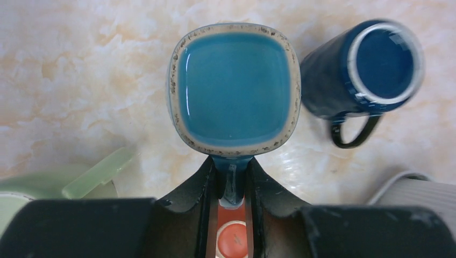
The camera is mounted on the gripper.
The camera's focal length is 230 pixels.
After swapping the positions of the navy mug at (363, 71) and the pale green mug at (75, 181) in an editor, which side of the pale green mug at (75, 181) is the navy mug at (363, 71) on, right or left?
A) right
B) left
B
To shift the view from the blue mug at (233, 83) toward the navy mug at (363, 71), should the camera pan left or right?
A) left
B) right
B
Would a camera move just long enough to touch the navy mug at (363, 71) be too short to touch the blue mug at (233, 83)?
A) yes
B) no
B
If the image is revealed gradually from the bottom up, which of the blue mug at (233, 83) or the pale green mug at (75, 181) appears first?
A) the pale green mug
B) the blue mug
A
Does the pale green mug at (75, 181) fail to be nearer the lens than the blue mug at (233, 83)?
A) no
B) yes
B
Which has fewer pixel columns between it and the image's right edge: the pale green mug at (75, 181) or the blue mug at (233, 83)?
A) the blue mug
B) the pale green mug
A
